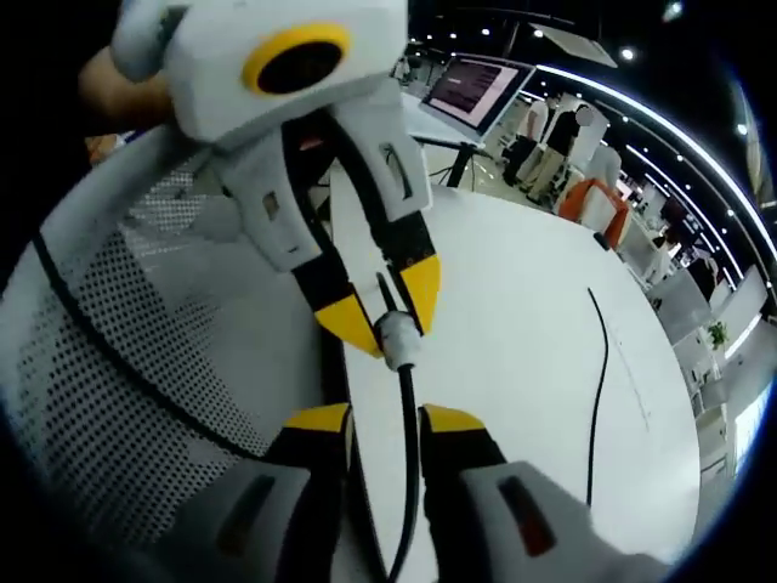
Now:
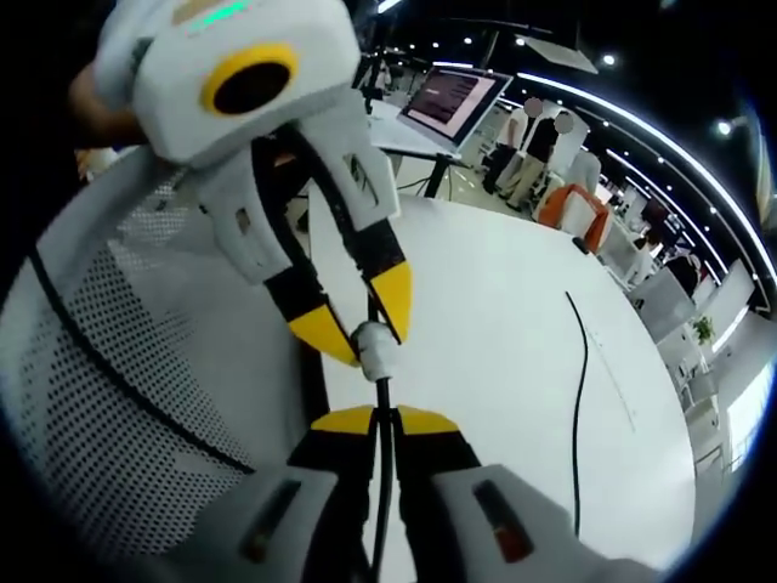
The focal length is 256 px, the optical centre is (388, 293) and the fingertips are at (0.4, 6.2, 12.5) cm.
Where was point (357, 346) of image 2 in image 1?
[380, 334]
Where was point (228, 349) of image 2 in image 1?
[247, 338]
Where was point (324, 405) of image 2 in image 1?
[345, 394]
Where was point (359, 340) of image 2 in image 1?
[383, 328]
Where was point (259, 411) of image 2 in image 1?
[277, 401]
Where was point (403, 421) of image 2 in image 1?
[431, 419]
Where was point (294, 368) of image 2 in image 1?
[314, 358]
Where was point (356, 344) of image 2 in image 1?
[379, 332]
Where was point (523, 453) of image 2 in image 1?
[542, 451]
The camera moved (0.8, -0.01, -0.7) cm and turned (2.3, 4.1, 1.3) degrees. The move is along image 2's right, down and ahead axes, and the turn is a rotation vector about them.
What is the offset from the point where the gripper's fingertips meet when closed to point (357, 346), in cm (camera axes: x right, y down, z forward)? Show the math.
In image 1: (380, 334)
Lens distortion: small
Without the rotation = (380, 334) rotated by (-2.3, -4.1, -1.3) degrees = (363, 345)
Shift in x = 363 - 357 = 6 px, too small to triangulate
Depth by eye ~ 13.4 cm
Right of the camera = (x - centre x) * depth / focal length = (357 - 388) * 13.4 / 256 = -1.6 cm
Down from the camera = (y - centre y) * depth / focal length = (346 - 293) * 13.4 / 256 = 2.8 cm
From the fingertips = (right, down, depth) - fingertips = (-1.6, 2.8, 13.4) - (0.4, 6.2, 12.5) = (-2.0, -3.4, 0.9) cm
Would the fingertips close on that exact spot? no
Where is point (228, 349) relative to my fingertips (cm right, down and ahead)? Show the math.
In image 1: (247, 338)
Lens distortion: too large to triangulate
Depth by eye ~ 24.0 cm
Right of the camera ~ -17.7 cm
Down from the camera ~ 6.2 cm
From the fingertips = (right, down, depth) - fingertips = (-17.7, 6.2, 24.0) - (0.4, 6.2, 12.5) = (-18.1, 0.0, 11.5) cm
Would the fingertips close on that exact spot? no
